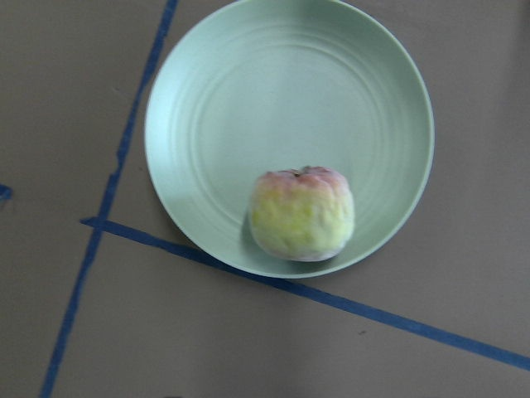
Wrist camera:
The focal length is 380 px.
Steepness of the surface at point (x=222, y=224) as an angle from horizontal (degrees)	28 deg
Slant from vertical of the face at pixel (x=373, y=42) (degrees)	49 deg
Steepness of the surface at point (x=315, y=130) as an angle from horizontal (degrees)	1 deg
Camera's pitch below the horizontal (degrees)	84 deg
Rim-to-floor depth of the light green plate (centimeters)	2.4 centimetres
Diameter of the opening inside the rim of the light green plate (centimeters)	21.6 centimetres
